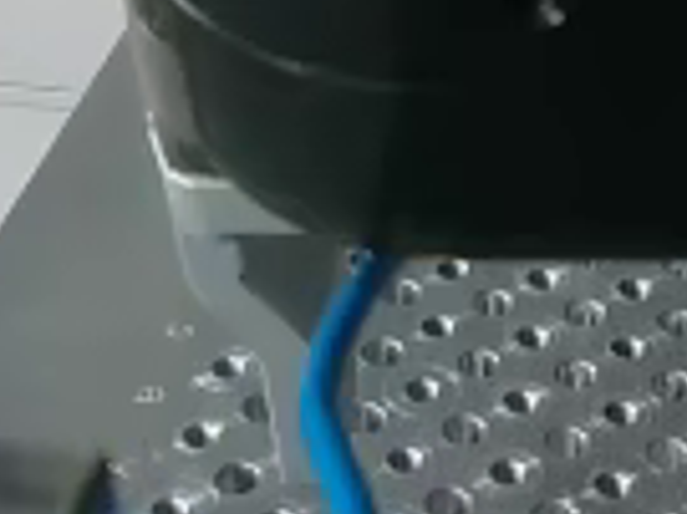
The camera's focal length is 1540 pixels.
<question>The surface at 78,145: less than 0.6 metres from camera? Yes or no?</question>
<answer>Yes</answer>
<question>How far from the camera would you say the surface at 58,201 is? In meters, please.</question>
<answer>0.363</answer>
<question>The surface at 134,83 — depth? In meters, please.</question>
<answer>0.403</answer>
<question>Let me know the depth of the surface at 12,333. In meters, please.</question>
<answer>0.327</answer>
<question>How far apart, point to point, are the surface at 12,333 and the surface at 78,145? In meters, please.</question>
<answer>0.069</answer>
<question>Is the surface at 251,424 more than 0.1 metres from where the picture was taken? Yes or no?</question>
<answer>Yes</answer>
